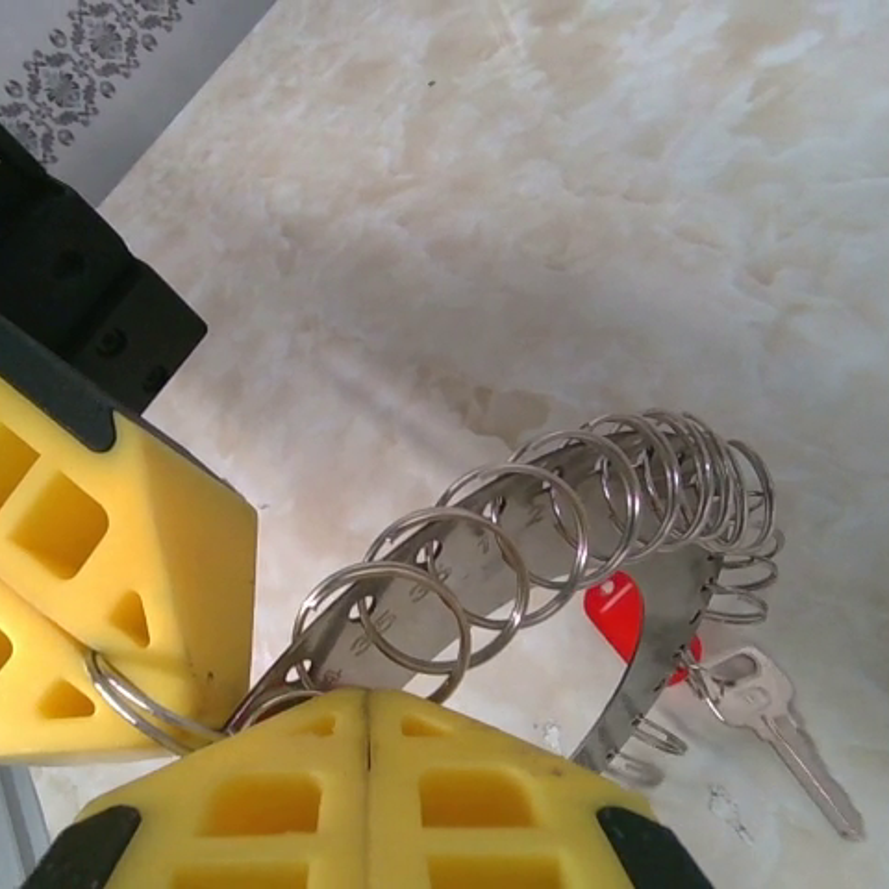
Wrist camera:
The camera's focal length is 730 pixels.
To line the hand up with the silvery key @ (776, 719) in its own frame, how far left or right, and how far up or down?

right: 11.5cm / down: 8.4cm

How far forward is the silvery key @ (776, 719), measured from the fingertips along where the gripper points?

8.1cm

